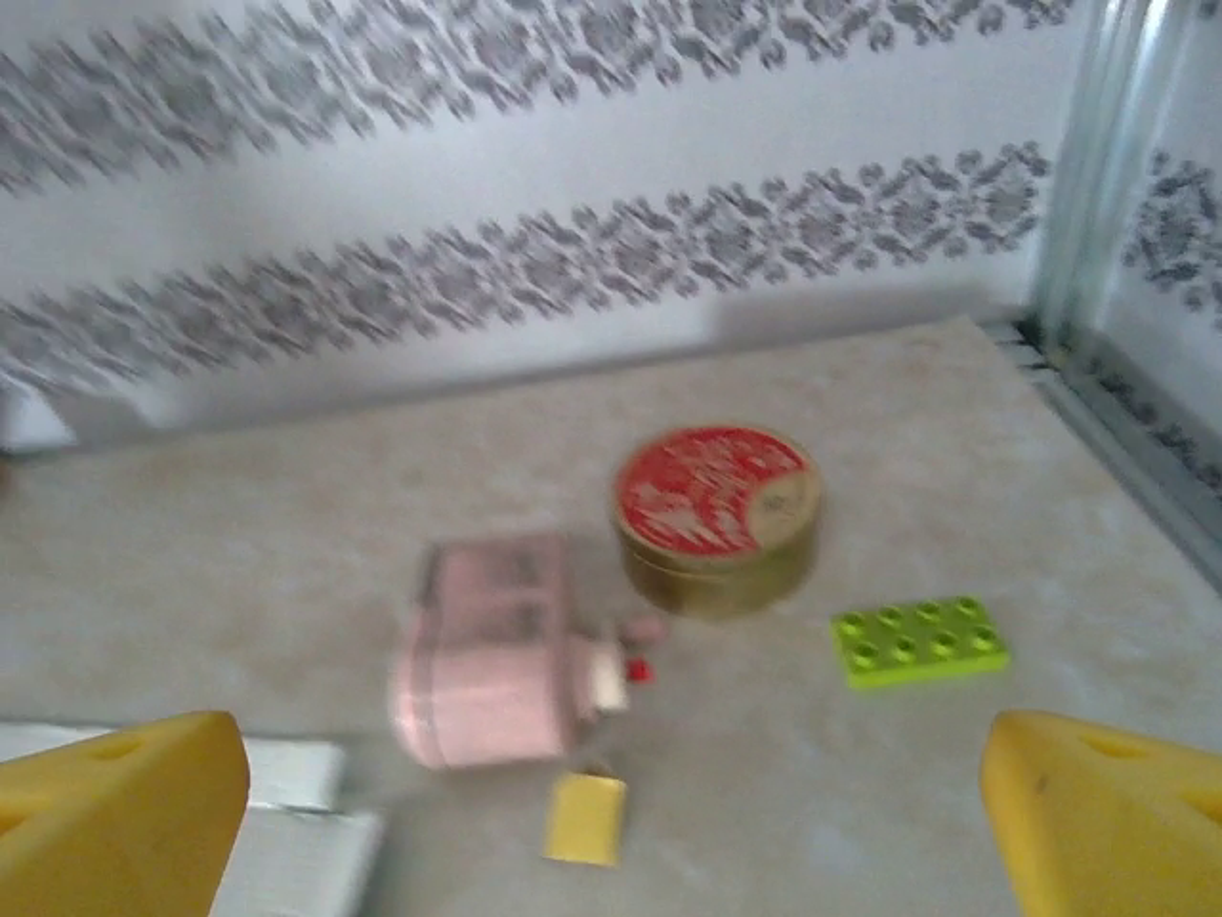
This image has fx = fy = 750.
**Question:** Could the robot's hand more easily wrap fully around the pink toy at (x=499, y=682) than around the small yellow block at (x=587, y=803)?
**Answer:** no

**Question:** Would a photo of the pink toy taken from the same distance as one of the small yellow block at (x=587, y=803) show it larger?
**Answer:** yes

